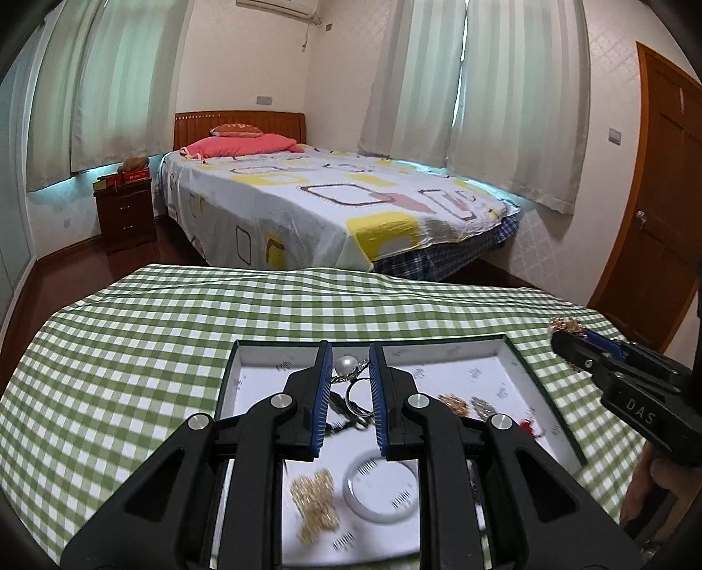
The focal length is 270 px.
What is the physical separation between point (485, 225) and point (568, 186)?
2.326ft

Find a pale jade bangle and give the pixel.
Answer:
(380, 489)

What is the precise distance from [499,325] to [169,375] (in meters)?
0.46

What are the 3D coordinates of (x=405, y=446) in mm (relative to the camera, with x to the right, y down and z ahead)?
(15, 44, 63)

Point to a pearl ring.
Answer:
(351,377)

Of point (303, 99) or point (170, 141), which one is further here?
point (303, 99)

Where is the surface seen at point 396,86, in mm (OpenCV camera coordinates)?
(337, -1458, 1594)

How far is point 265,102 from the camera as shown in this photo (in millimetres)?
2097

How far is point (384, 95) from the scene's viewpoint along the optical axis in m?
1.72

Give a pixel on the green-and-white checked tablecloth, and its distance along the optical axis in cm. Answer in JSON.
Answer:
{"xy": [131, 351], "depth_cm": 24.5}

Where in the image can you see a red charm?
(528, 428)

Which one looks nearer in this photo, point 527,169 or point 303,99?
point 527,169

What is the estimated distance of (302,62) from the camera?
6.870 ft

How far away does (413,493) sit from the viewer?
6.60 inches

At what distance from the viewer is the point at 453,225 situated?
790mm

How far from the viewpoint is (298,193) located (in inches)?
25.47

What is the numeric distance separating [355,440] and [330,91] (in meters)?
2.77

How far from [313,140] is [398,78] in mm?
1174

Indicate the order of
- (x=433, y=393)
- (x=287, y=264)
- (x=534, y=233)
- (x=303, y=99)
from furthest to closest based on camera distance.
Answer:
(x=303, y=99)
(x=534, y=233)
(x=287, y=264)
(x=433, y=393)

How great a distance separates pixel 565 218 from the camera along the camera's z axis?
1218 millimetres

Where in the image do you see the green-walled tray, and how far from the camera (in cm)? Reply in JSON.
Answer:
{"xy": [537, 388], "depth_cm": 23.9}

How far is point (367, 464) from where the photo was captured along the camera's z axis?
0.19 metres
